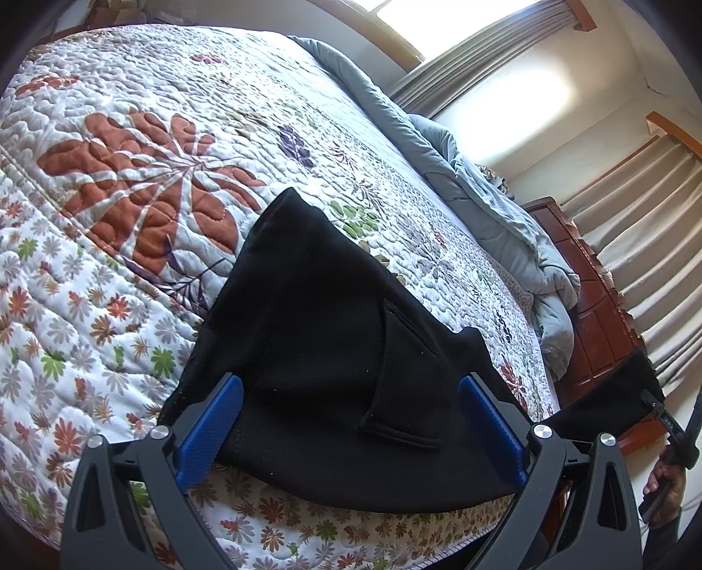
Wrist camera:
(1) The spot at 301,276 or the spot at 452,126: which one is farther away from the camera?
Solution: the spot at 452,126
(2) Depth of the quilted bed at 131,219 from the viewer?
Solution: 4.5 in
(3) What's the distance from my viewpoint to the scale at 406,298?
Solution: I don't see any scale in this image.
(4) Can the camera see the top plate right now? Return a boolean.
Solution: false
